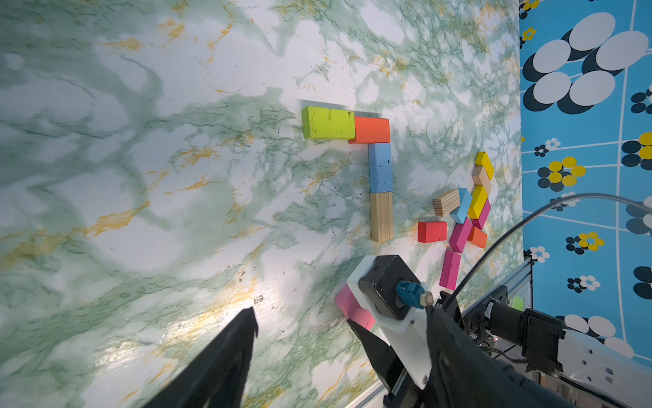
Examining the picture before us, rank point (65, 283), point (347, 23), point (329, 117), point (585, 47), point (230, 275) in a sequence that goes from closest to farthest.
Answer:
point (65, 283) < point (230, 275) < point (329, 117) < point (347, 23) < point (585, 47)

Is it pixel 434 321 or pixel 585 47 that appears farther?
pixel 585 47

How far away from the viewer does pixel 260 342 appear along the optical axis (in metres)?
0.22

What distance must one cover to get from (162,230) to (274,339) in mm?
144

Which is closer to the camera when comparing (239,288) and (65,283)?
(65,283)

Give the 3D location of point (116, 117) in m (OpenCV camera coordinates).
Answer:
(-0.155, -0.049, 0.160)

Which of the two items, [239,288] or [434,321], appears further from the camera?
[239,288]

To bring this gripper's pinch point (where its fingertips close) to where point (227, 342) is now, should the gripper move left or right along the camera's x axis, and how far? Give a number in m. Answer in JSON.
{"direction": "left", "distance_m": 0.036}

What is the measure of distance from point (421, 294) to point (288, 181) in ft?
0.51

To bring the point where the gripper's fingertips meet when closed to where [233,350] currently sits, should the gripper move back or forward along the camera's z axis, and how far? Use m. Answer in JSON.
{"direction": "back", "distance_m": 0.017}

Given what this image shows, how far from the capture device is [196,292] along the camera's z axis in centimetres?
19.0

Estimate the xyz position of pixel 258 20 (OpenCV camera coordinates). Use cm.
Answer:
(-7.4, -15.1, 21.7)

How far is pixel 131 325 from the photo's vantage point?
0.17 m

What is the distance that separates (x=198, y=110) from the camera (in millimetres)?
189

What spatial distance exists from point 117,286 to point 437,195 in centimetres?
41.2

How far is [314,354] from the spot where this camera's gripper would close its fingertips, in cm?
20.3

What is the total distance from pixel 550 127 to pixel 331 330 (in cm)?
78.1

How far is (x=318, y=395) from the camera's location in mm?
261

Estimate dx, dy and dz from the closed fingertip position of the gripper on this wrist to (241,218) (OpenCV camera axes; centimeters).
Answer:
(-8.7, -2.8, 11.4)

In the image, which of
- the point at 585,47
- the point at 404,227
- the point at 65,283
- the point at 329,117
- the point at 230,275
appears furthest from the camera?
the point at 585,47

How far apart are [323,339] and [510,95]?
692mm

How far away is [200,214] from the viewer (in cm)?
19.1

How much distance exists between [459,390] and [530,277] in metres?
0.86

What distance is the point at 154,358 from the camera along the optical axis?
17.5cm

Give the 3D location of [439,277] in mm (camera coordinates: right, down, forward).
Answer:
(184, 144, 406)

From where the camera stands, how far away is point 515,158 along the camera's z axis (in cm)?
62.2

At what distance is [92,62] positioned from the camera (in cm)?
15.3
